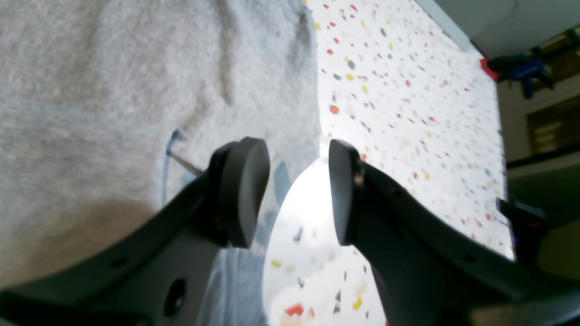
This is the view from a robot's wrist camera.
In terms of distance from the camera, does pixel <355, 35> exceed pixel <60, 93>?
Answer:
Yes.
Camera distance of pixel <67, 111>? In cm, please. Use a full sentence.
Answer:
The camera's distance to pixel <67, 111> comes out to 14.9 cm.
How much distance separates the camera from pixel <233, 168>? In cm, please. Use a full sentence.
Answer:
Pixel <233, 168> is at a depth of 8.5 cm.
What's the depth of pixel <305, 66> in this frame? In cm, please. Use a full sentence.
Answer:
Pixel <305, 66> is at a depth of 26.5 cm.
how far is it pixel <355, 35> to pixel <60, 93>
In cm, please. Use a full sentence.
Answer:
The Euclidean distance from pixel <355, 35> to pixel <60, 93> measures 31.6 cm.
what is distance of pixel <155, 225> to the camera
In cm, please. Use a full sentence.
Answer:
The distance between the lens and pixel <155, 225> is 6.8 cm.
